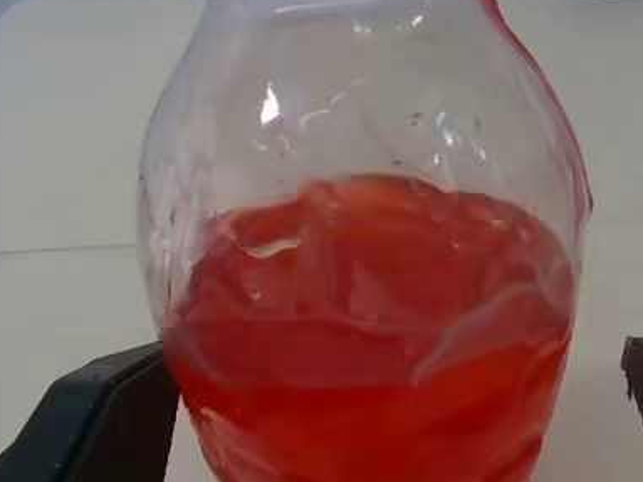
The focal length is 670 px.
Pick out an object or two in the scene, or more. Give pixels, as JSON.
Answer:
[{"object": "bottle", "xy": [376, 403]}]

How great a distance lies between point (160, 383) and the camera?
88 millimetres

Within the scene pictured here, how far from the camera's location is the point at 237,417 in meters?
0.08

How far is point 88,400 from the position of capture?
0.235ft

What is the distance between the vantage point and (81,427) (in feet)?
0.22

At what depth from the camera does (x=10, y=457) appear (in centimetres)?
6.4

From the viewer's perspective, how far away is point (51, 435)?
0.07 m

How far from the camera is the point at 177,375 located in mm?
89

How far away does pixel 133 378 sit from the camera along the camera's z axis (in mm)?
79

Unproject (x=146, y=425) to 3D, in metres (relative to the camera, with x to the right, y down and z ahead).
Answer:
(-0.022, 0.023, 0.082)
